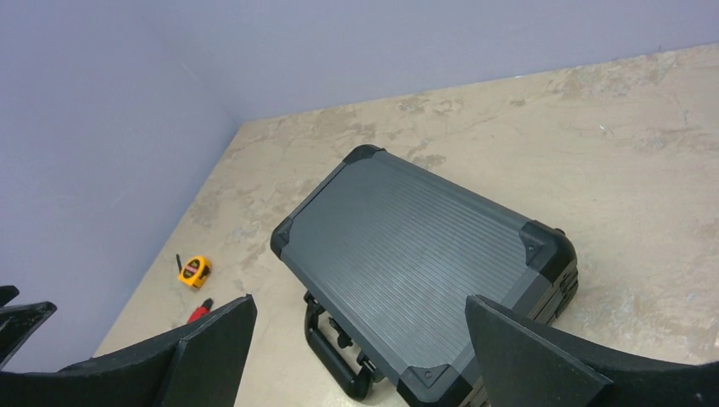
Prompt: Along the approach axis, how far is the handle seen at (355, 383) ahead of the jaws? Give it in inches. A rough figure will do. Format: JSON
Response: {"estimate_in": 4}

